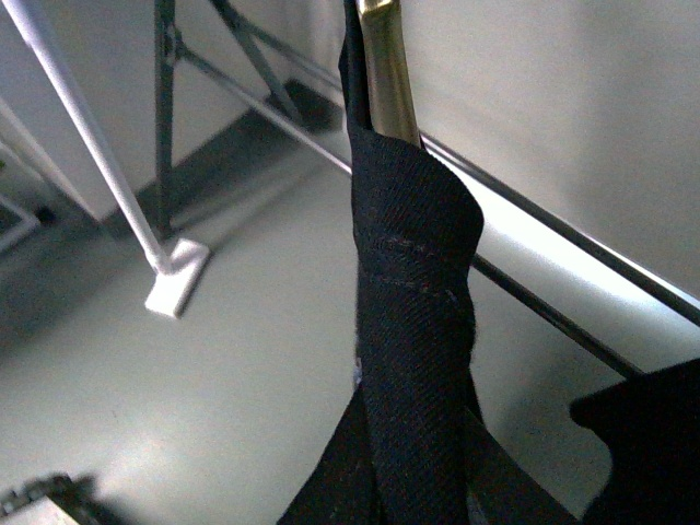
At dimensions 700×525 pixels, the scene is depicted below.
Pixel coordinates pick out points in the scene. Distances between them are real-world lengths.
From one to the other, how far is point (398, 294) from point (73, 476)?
108.6 centimetres

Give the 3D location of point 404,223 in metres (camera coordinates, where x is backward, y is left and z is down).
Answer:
(-0.074, -0.009, -0.007)

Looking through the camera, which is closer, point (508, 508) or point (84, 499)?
point (508, 508)

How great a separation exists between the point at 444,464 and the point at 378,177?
0.049 m

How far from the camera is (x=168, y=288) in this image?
109.5 centimetres

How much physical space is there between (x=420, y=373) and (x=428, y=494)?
0.059 ft

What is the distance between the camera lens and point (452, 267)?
0.241ft

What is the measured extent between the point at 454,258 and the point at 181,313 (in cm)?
108.4

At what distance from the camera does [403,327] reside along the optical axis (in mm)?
70

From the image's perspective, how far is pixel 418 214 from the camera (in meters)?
0.074

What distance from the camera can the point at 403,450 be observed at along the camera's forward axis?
0.068 metres

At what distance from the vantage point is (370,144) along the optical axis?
8.1cm

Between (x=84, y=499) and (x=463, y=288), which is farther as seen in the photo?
(x=84, y=499)

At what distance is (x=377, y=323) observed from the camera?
7.2 centimetres

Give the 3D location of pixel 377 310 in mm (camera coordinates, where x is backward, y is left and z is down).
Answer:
(-73, -5, 7)

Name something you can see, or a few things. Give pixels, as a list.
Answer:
- hanger wire [385, 66]
- pale floor [220, 416]

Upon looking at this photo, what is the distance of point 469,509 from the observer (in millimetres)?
62
